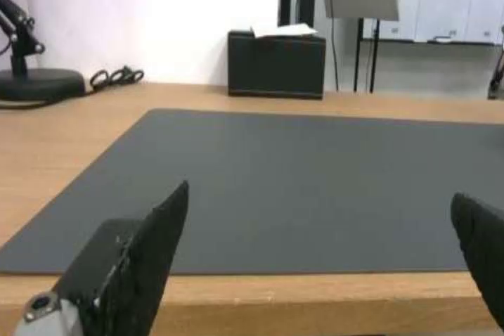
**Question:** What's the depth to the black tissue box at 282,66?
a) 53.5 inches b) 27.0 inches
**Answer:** b

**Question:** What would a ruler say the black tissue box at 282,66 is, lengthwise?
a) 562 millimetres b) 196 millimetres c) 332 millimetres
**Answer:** b

